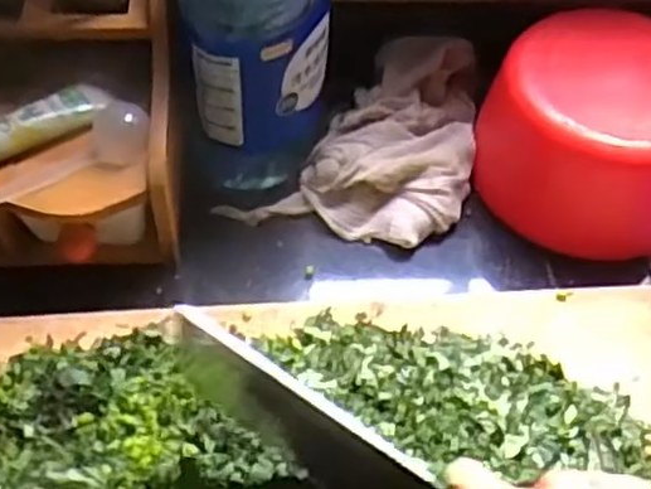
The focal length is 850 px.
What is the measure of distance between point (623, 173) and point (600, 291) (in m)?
0.080

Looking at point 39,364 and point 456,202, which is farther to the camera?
point 456,202

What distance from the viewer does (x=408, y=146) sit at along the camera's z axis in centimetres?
60.9

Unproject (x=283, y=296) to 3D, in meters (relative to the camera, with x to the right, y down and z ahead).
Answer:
(-0.028, 0.036, 0.578)

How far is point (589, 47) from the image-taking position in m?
0.583

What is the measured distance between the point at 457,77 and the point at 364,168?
0.125m

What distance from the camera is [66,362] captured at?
0.481 metres

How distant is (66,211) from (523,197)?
313mm

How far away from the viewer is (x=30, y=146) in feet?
1.762

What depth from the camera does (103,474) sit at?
439mm

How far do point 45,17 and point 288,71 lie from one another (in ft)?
0.529

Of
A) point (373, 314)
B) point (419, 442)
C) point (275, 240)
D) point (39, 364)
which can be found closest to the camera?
point (419, 442)

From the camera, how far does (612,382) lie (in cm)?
52.1

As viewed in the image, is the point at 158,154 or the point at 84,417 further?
the point at 158,154

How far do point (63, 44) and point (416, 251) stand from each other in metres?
0.280

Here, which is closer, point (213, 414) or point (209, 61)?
point (213, 414)

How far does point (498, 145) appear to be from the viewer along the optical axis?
23.77 inches

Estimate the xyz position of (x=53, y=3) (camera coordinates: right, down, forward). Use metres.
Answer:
(-0.177, -0.157, 0.553)

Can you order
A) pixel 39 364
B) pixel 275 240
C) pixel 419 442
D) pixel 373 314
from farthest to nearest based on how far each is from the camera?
pixel 275 240
pixel 373 314
pixel 39 364
pixel 419 442

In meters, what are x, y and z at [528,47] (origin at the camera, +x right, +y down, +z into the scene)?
(0.141, -0.137, 0.588)

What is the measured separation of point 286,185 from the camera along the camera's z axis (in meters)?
0.670

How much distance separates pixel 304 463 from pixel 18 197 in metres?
0.247

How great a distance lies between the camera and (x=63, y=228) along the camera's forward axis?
0.558 m
